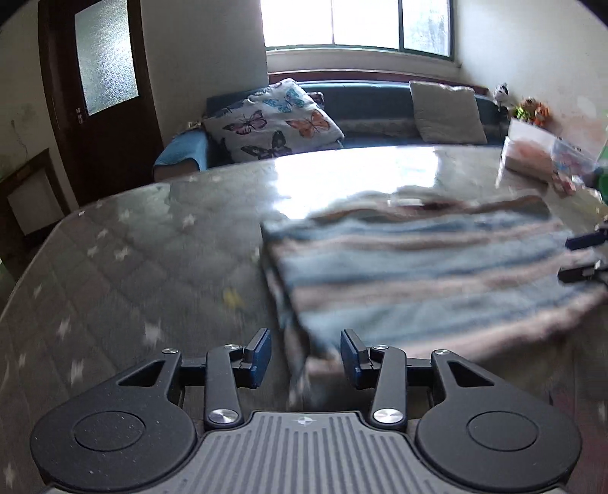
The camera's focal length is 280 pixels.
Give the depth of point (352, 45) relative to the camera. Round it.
2.0 m
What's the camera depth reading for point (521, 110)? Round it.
1.5 m
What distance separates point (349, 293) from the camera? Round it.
0.2 m
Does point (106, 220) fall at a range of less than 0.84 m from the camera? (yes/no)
yes
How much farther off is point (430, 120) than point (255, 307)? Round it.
1.4 m
